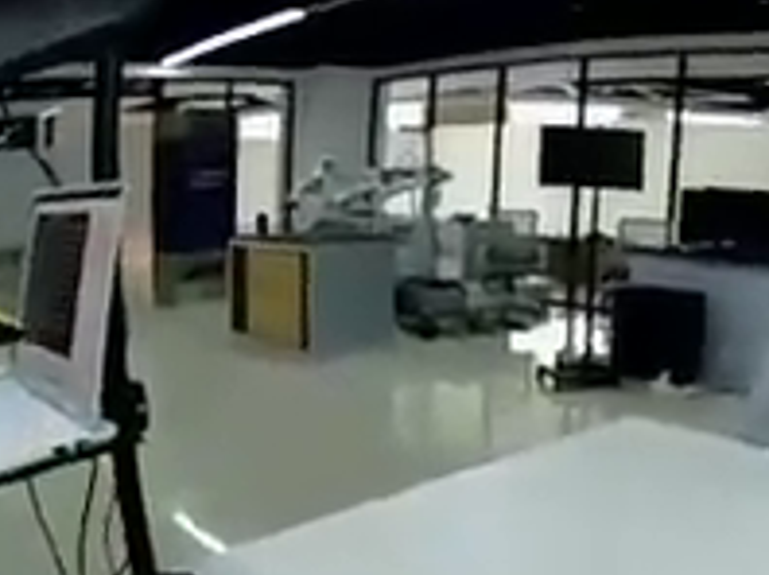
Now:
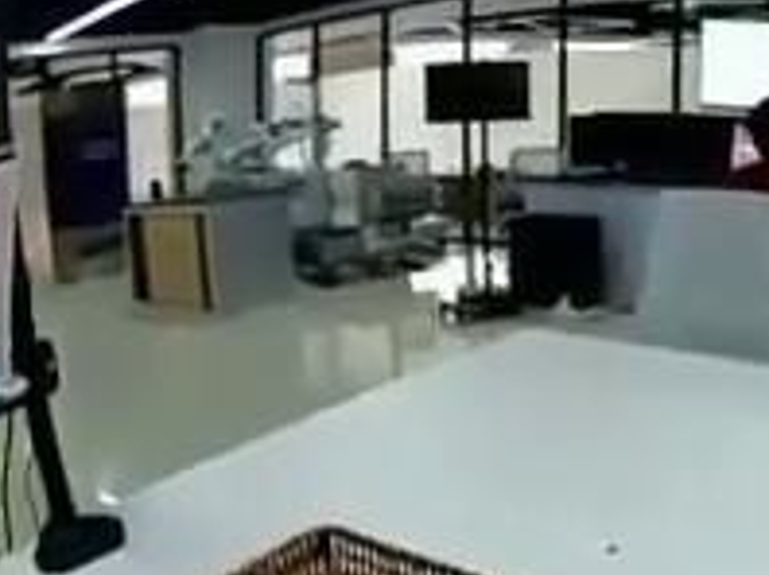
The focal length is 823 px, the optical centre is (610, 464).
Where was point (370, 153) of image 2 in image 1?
[479, 208]
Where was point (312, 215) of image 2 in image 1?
[417, 265]
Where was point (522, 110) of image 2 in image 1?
[635, 180]
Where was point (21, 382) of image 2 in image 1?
[109, 428]
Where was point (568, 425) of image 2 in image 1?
[674, 527]
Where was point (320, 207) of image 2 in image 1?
[425, 257]
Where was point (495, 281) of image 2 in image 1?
[595, 349]
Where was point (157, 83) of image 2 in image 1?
[270, 117]
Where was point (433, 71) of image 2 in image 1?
[547, 132]
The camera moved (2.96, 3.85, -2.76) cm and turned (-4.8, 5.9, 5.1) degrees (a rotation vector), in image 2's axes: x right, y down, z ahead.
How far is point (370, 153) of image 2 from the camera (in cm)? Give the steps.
Match in image 1: (479, 208)
Lens distortion: too large to triangulate
Depth by eye ≈ 582.6 cm
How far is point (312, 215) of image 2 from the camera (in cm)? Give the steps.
Match in image 1: (417, 265)
Lens distortion: too large to triangulate
Depth by eye ≈ 541.7 cm
